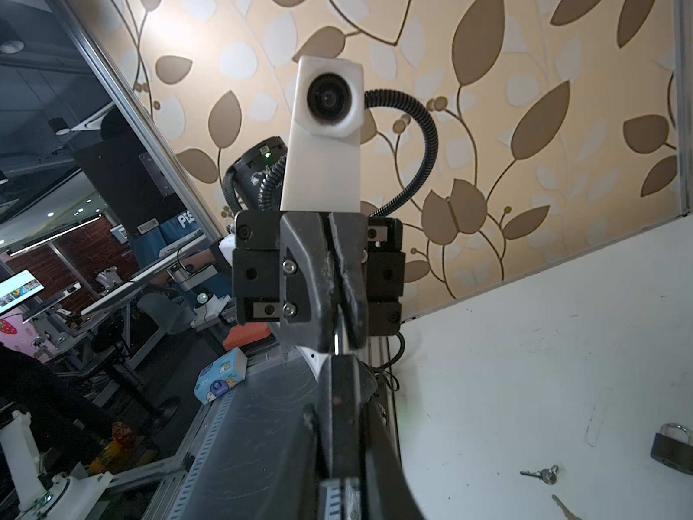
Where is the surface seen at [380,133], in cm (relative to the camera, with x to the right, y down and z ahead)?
(7.5, -26.1, 63.7)

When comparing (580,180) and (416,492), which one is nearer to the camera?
(416,492)

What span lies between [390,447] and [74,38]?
883 millimetres

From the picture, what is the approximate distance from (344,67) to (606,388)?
1.790 ft

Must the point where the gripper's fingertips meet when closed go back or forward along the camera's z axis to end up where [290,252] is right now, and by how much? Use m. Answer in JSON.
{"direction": "forward", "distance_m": 0.053}

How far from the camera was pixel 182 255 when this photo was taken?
2.755 feet

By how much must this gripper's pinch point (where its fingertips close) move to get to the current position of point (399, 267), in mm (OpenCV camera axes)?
(36, -44, 88)

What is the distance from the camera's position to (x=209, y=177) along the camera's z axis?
0.699m

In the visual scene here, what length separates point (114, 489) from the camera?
0.739 metres

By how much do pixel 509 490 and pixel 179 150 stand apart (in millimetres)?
852

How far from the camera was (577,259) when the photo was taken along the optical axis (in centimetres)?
65.3

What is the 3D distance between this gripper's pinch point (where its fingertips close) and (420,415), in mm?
505

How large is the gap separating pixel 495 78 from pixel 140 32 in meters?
0.727

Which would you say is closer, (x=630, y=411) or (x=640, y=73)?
(x=630, y=411)

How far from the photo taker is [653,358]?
43.5 centimetres

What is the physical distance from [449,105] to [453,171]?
131mm

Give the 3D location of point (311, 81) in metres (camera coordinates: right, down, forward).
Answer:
(-0.017, -0.080, 0.137)

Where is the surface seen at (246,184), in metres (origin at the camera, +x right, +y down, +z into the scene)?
(-0.080, -0.056, 0.230)

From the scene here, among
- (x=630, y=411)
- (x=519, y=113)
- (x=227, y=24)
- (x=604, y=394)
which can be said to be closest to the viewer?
(x=630, y=411)

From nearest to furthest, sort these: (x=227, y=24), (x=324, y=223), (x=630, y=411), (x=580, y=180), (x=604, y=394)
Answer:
(x=324, y=223) → (x=630, y=411) → (x=604, y=394) → (x=227, y=24) → (x=580, y=180)

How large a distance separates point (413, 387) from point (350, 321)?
55.1 cm

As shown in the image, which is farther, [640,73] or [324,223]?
[640,73]

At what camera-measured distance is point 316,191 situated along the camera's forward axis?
0.561 feet

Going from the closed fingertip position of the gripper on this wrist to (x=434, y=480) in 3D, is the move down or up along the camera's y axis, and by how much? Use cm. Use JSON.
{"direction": "down", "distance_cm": 25.7}

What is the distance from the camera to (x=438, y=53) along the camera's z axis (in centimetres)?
57.1

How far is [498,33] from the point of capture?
1.812 ft

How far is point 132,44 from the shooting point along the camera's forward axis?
58.8 cm
